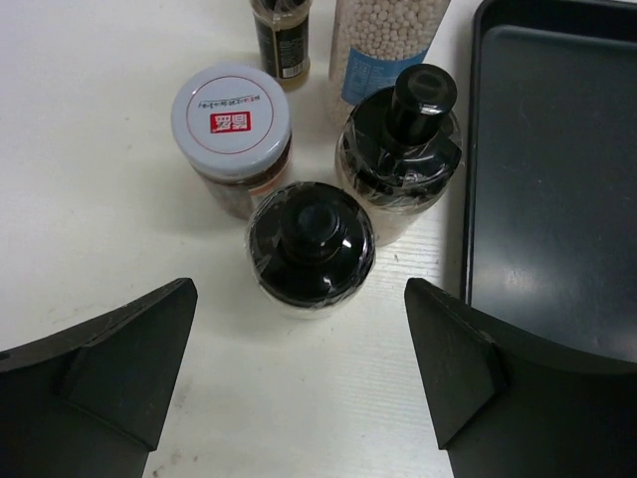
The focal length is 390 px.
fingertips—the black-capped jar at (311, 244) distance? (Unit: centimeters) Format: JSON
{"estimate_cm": 2.1}
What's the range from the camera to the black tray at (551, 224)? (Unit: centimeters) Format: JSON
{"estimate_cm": 29.0}
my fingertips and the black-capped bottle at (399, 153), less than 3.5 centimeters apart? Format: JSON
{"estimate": false}
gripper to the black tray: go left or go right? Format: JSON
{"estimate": "right"}
